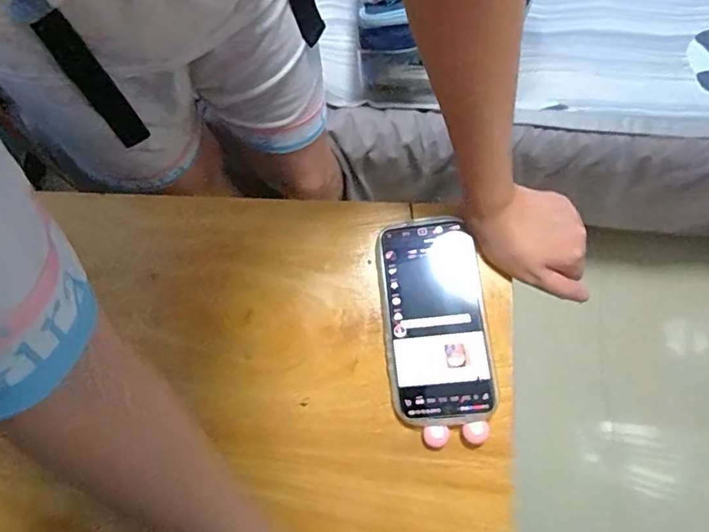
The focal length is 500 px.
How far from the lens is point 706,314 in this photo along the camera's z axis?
5.246ft

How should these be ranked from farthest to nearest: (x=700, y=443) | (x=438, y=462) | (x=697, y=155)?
(x=700, y=443) > (x=697, y=155) > (x=438, y=462)

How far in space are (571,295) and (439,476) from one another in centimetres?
18.5

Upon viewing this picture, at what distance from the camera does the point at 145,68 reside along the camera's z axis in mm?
494

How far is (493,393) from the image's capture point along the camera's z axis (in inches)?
15.93

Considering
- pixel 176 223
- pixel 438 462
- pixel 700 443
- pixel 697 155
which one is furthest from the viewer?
pixel 700 443

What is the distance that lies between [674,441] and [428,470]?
1.482 meters

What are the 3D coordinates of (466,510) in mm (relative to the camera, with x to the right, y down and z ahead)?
(88, 194, 404)

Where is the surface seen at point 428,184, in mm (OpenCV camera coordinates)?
(133, -149, 935)

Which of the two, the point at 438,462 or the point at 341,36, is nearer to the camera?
the point at 438,462

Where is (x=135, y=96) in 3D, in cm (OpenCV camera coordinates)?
(-23.6, -18.2, 52.5)

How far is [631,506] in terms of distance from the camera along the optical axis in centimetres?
153.2

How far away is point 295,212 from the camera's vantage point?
464mm

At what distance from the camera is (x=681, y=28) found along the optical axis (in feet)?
3.050

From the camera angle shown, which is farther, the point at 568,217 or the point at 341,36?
the point at 341,36

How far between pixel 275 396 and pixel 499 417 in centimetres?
18.4

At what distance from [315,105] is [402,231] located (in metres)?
0.269

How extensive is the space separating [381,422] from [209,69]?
0.425 meters

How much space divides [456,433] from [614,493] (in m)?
1.460

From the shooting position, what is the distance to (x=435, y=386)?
1.341 feet

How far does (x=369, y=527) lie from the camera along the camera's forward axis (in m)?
0.403

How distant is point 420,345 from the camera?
417 mm

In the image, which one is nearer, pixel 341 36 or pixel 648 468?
pixel 341 36
